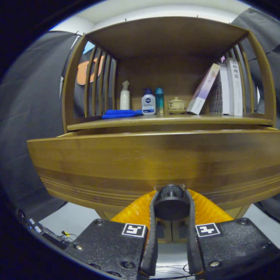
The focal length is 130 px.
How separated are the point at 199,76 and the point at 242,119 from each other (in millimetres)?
414

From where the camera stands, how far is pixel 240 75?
26.7cm

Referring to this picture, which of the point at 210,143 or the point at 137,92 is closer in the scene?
the point at 210,143

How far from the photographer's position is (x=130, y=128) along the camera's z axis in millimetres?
275

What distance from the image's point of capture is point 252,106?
244 mm

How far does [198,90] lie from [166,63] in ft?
0.859

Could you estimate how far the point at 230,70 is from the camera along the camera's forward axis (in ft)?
0.921

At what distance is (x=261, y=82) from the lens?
479 mm

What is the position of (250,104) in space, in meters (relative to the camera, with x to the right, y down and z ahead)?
(0.326, -0.132, 0.258)

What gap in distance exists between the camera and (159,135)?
0.122 metres

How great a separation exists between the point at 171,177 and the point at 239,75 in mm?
448

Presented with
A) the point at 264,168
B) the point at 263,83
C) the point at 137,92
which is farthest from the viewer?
the point at 137,92

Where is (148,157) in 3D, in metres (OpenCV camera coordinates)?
(0.008, 0.021, 0.130)

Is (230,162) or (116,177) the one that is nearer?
(230,162)

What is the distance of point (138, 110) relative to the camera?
1.863 ft

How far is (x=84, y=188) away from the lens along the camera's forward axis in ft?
0.548

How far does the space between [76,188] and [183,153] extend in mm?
181

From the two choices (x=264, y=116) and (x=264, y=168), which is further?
(x=264, y=116)

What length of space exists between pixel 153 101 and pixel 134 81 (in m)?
0.166

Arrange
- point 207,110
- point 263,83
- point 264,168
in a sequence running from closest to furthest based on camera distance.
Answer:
point 264,168 < point 263,83 < point 207,110

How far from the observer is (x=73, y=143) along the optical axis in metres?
0.148

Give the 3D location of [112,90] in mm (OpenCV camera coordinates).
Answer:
(-146, -267, 550)

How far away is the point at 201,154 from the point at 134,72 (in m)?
0.585
